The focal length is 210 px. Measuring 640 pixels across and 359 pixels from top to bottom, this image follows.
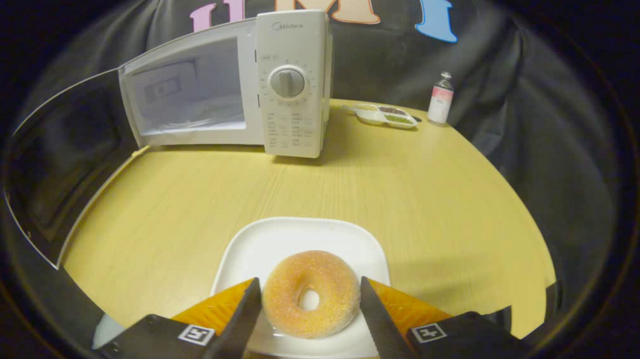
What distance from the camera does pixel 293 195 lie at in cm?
25.4

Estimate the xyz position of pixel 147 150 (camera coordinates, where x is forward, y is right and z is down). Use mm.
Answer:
(390, -450, -104)

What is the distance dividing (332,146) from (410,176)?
14.9 centimetres

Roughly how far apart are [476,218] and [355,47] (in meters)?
0.619

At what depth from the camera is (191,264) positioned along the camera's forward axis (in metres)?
0.162

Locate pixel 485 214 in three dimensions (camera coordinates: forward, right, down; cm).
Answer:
(22.9, 25.3, 5.0)

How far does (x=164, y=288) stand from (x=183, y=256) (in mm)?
49

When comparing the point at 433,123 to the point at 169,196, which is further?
the point at 433,123

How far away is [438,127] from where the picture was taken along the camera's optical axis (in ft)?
1.684

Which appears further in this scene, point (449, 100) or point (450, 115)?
point (450, 115)

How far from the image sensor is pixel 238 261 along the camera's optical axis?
0.544 ft

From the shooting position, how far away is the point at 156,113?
1.046ft

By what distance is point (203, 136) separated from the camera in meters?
0.336

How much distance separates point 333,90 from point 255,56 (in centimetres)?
45.7

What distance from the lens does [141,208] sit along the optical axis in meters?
0.225

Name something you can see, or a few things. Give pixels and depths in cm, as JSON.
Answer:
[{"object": "desk", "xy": [424, 200], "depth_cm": 24.9}]

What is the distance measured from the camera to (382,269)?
159 mm

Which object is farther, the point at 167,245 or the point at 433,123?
the point at 433,123
